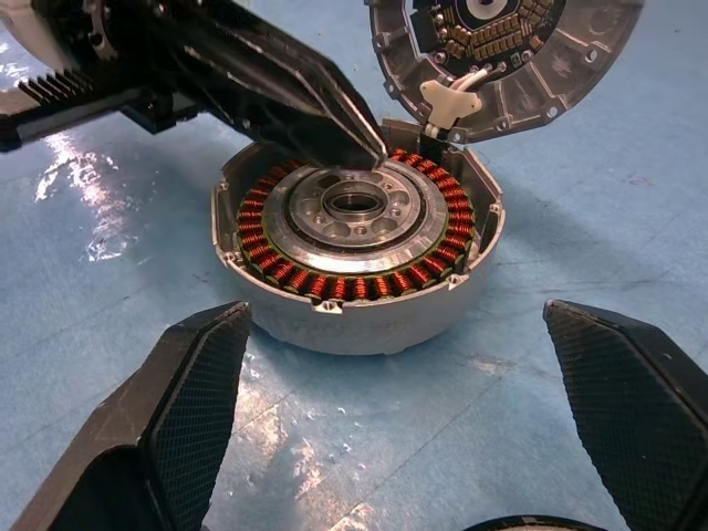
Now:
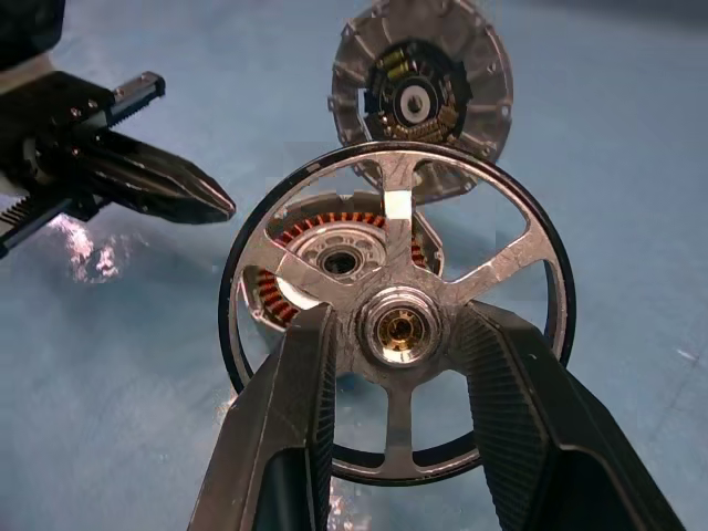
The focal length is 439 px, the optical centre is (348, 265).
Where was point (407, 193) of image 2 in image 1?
moved
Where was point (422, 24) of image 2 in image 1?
out of view
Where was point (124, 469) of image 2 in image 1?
[20, 454]
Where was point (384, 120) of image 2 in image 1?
[439, 17]
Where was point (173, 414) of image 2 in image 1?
[103, 385]
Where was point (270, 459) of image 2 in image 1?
on the gripper
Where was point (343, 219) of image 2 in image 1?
hidden
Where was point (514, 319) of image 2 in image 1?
on the gripper
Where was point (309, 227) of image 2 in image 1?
hidden
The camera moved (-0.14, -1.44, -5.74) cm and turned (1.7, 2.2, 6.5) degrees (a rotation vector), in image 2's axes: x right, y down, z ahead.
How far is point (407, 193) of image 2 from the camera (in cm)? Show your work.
Same point in image 1: it moved, so can't triangulate
Estimated depth ≈ 10.2 cm
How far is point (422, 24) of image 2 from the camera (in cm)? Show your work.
Same point in image 1: out of view, so can't triangulate
Estimated depth ≈ 18.0 cm
